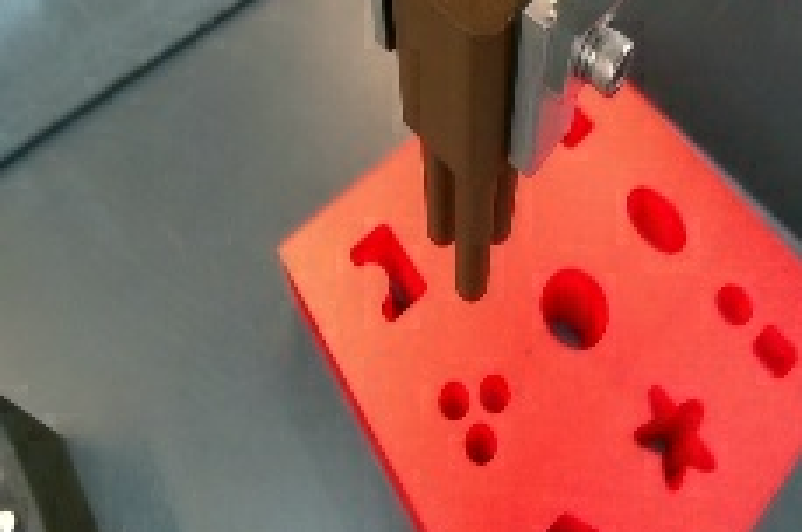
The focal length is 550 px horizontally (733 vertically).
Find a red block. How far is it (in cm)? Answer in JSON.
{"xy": [642, 365], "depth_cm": 27.6}
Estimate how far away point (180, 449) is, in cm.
30.4
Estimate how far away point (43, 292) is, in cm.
34.4
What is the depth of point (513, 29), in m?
0.109
